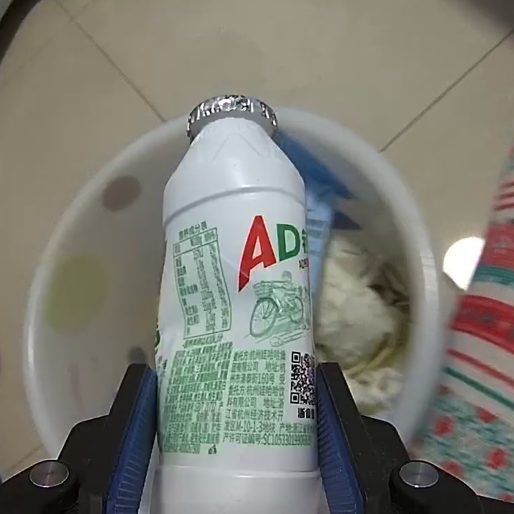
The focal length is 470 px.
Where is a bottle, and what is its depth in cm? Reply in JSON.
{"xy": [235, 482], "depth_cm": 8.7}
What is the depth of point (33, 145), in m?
0.69
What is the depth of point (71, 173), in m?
0.64
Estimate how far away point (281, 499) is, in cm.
8.7
